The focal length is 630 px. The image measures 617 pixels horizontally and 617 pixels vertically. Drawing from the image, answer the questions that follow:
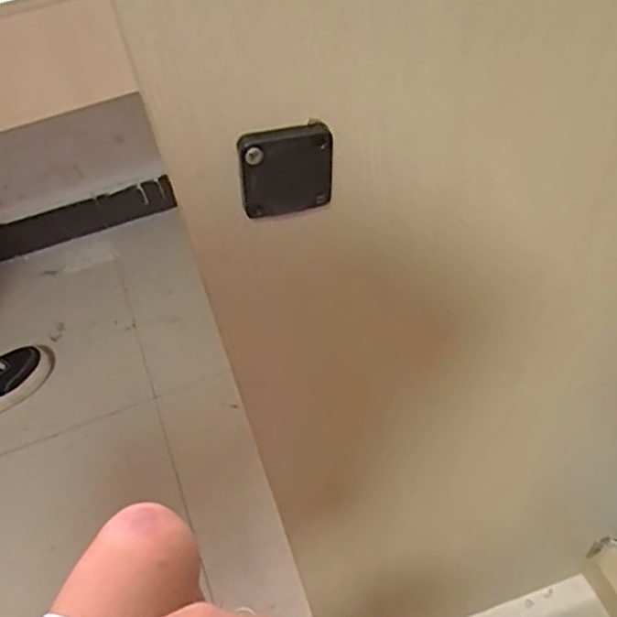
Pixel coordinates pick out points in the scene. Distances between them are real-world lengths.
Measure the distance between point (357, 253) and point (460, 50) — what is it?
0.328 feet

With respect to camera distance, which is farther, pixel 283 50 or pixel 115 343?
pixel 115 343

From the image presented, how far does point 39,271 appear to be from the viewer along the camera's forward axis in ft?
5.00

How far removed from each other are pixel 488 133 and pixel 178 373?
1096mm

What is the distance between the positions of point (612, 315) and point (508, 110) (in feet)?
0.71

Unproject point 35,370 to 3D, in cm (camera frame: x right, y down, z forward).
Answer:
(-55.9, 12.6, 129.3)

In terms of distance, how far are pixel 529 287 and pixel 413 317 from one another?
7.3 cm

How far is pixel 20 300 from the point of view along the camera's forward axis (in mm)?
1474

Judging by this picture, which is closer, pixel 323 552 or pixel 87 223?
pixel 323 552

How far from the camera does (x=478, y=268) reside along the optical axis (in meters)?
0.33

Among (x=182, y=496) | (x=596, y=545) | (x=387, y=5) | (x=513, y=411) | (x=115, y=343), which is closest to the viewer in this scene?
(x=387, y=5)

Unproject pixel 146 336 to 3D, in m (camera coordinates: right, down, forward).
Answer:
(-0.358, 0.061, 1.390)

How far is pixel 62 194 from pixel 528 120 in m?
1.44

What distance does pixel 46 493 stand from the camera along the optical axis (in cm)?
119.0

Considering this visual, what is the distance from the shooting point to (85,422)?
1.25 m

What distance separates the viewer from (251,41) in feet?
0.70

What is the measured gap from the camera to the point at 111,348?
1.38 metres

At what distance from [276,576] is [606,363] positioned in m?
0.75

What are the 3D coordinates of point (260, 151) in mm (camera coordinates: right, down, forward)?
(-18, -58, 233)

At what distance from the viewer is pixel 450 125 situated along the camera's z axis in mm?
261

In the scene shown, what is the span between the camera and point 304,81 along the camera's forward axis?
0.23m

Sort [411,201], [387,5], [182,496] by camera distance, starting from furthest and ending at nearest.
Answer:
1. [182,496]
2. [411,201]
3. [387,5]

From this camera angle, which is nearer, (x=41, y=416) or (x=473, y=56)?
(x=473, y=56)
